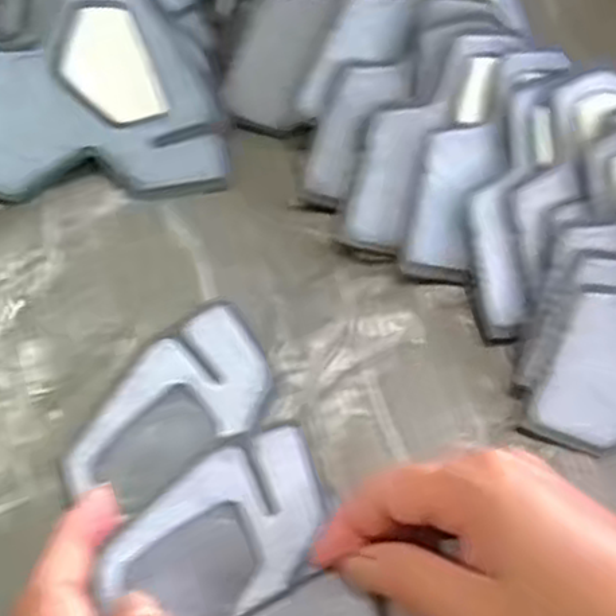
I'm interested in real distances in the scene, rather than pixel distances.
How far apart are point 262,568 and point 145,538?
1.92 inches

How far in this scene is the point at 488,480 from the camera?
33.3cm

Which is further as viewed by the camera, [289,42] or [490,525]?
[289,42]

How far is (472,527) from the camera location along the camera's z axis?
339mm

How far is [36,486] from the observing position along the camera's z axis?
40.5 centimetres

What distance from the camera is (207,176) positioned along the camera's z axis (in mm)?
448

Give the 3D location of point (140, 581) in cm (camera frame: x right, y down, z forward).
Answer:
(-6.1, 9.8, 36.0)

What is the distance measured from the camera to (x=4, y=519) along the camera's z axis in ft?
1.309

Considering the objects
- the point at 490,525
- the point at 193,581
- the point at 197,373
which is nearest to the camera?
the point at 490,525

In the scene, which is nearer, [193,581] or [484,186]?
[193,581]

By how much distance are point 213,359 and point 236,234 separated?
2.36 inches

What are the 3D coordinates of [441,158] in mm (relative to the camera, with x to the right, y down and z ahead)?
(59, -67, 439)

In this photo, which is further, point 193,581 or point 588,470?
point 588,470

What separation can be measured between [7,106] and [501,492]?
0.266 m

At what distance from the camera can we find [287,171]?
45.9cm

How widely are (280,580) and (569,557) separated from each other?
115mm

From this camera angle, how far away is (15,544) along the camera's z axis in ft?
1.298

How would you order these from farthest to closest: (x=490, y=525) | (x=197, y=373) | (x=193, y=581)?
(x=197, y=373)
(x=193, y=581)
(x=490, y=525)

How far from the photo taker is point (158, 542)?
0.365m

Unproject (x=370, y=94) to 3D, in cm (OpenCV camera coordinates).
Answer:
(2.8, -9.7, 44.6)

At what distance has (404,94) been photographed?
1.464 feet
